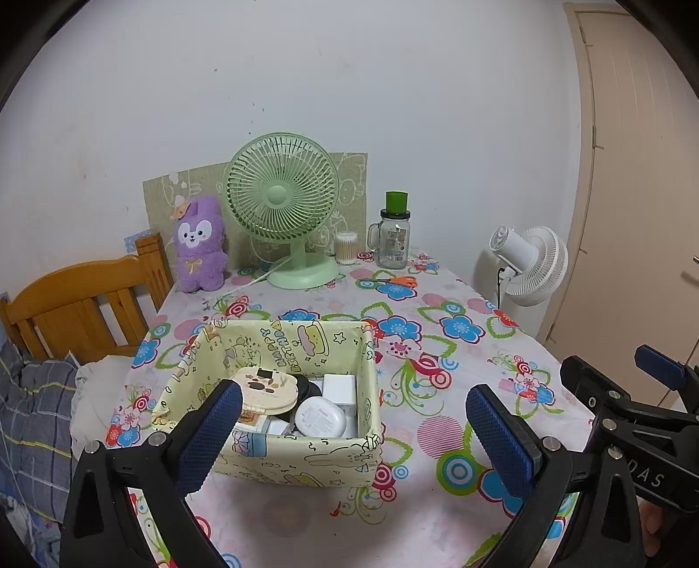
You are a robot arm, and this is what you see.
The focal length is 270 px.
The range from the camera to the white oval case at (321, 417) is 24.2 centimetres.
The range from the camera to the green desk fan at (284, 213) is 46.0 centimetres.
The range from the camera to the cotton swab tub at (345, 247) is 67.2 centimetres.
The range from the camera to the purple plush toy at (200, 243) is 53.7 centimetres.
